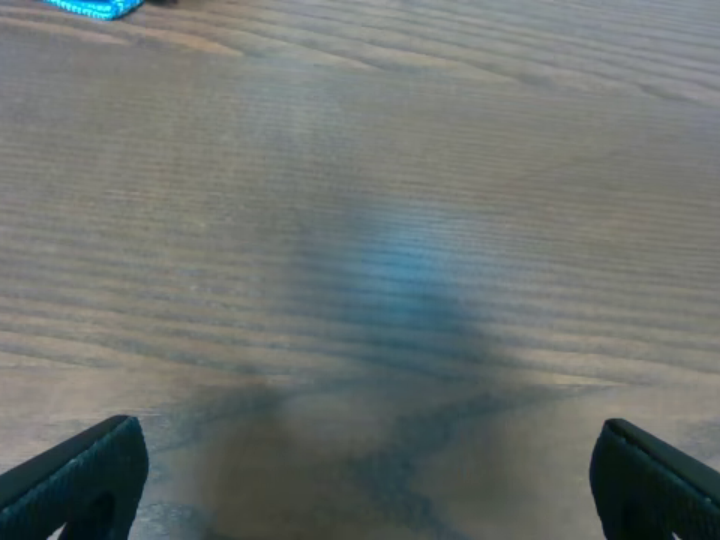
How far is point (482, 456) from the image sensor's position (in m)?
0.177

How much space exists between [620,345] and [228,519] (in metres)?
0.169

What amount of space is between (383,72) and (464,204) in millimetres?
99

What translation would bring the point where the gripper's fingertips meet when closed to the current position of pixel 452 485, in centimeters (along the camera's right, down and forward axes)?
(3.3, 4.2, 7.7)

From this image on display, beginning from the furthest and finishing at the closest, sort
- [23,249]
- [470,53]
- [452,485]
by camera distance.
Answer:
[470,53], [23,249], [452,485]

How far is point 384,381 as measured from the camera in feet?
0.617

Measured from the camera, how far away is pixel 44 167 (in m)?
0.222

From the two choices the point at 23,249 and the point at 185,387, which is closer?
the point at 185,387

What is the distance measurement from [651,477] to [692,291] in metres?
0.185

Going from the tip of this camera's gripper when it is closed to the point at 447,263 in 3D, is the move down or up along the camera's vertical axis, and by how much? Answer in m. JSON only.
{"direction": "up", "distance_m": 0.037}

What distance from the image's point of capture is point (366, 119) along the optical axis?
0.257m

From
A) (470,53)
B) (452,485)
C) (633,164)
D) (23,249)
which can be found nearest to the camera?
(452,485)

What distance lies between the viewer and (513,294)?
0.699 ft

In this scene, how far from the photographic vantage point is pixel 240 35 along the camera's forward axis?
0.281 m

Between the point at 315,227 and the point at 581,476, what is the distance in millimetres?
145

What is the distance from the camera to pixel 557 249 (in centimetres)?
22.8

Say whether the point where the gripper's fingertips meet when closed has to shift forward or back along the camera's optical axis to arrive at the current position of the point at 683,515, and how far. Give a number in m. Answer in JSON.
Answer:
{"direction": "back", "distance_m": 0.026}

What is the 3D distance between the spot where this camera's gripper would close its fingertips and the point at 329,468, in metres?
0.084

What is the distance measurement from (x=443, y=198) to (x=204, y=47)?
16.1cm

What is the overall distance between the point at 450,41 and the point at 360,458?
0.818ft

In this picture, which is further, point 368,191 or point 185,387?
point 368,191

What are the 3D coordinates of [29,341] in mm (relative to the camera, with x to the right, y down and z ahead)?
(-124, 27, 182)

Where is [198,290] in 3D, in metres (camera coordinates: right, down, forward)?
(-0.066, 0.008, 0.199)

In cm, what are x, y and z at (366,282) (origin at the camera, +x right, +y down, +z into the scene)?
(0.3, 0.5, 20.9)

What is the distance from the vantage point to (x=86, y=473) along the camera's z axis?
0.253 feet

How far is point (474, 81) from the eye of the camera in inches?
11.11

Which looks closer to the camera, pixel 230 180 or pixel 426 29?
pixel 230 180
